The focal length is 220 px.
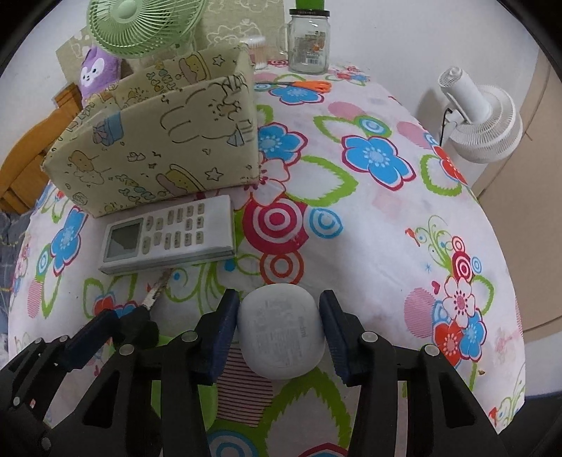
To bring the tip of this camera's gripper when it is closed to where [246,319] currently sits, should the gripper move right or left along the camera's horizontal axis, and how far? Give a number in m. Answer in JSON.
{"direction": "left", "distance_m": 0.018}

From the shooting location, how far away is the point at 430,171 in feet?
0.62

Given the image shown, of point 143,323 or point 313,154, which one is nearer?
point 143,323

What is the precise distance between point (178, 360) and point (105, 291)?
141 mm

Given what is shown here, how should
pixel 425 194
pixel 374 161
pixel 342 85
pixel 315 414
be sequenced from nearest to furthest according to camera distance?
pixel 315 414, pixel 425 194, pixel 374 161, pixel 342 85

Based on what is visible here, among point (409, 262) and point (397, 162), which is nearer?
point (409, 262)

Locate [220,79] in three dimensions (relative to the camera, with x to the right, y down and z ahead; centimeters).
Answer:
(-3.4, -9.3, 9.6)

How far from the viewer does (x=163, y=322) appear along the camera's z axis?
0.426 feet

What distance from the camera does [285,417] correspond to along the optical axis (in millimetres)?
100

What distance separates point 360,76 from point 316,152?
12.01 inches

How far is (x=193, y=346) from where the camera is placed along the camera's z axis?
2.75 inches

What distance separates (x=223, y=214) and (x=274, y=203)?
45 mm

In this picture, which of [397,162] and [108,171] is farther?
[397,162]

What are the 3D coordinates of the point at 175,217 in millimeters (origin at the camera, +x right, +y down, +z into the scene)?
(-78, -18, 148)

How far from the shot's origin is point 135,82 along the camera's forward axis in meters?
0.17

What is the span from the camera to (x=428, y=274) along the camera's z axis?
0.14m

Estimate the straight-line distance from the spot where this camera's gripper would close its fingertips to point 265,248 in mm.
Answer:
42

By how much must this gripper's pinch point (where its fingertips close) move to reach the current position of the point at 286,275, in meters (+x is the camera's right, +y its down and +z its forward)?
(0.003, -0.014, 0.015)

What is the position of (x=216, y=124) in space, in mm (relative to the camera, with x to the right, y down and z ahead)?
(-41, -75, 121)

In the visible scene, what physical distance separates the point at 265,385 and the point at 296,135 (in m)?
0.23

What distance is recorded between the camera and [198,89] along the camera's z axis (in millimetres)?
96

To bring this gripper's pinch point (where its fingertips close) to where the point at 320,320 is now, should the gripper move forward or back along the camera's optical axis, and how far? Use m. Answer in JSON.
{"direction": "back", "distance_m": 0.024}

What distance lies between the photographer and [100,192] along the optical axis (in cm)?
14.5

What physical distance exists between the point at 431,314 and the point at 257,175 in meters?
0.17

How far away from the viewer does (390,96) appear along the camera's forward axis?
0.28 metres

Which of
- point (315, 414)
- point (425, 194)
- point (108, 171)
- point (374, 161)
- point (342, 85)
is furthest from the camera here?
point (342, 85)

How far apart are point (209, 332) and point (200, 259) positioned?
0.07 meters
